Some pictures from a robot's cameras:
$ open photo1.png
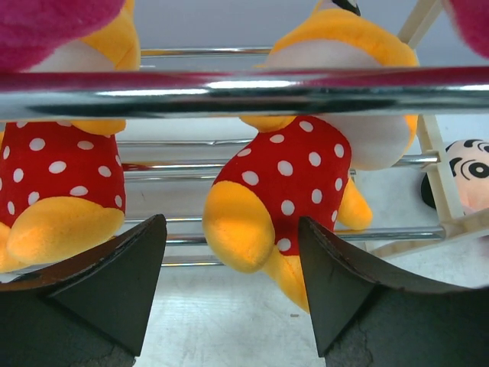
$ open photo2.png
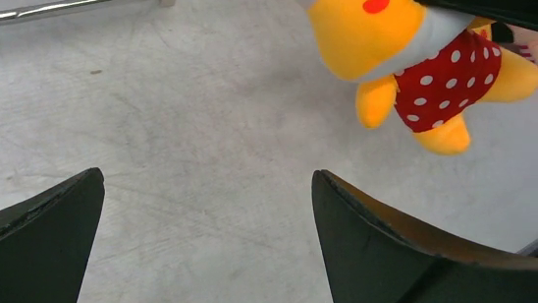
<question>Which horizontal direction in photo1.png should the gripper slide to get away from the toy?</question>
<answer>right</answer>
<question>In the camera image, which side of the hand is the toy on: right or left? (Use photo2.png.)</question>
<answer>right</answer>
